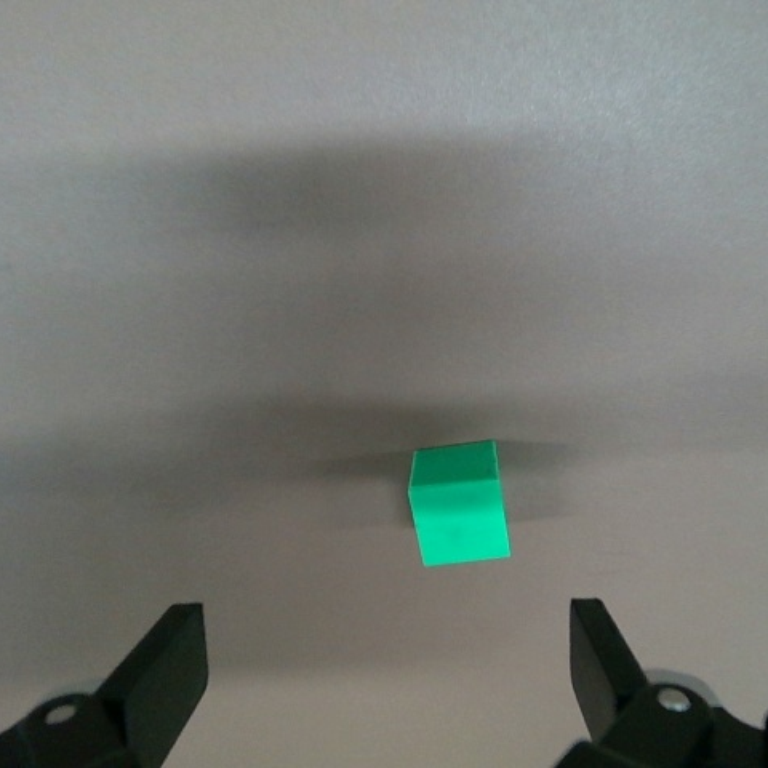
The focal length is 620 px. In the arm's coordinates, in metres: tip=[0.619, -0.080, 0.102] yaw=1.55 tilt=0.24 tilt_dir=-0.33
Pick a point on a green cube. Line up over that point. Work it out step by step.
Green cube: at (455, 496)
Where the gripper would land: (420, 438)
Offset right in the picture: about 0.015 m
Offset up in the picture: about -0.010 m
Picture right, in the arm's axes = (cos(yaw), sin(yaw)) = (cos(1.55), sin(1.55)) = (0.021, 1.000)
Picture up, in the arm's axes = (-sin(yaw), cos(yaw)) = (-1.000, 0.021)
Move = offset right * picture right + offset up * picture up = 0.015 * (0.021, 1.000) + (-0.010) * (-1.000, 0.021) = (0.010, 0.015) m
New position = tip + move = (0.619, -0.080) + (0.010, 0.015) = (0.629, -0.065) m
Length of the move = sqrt(0.010^2 + 0.015^2) = 0.018 m
Lined up before moving (within 0.02 m)? 0.018 < 0.02, so yes
